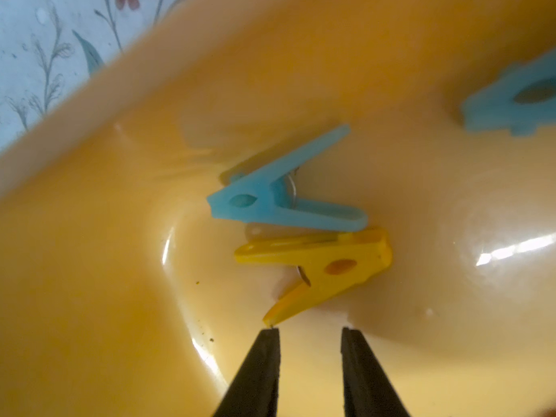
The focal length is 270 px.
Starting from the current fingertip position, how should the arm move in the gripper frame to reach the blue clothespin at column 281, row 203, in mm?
10 to the left / 44 up / 17 forward
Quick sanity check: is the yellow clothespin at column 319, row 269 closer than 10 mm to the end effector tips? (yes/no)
No
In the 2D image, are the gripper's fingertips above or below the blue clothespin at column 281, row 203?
Below
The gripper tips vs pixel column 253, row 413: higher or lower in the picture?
Higher
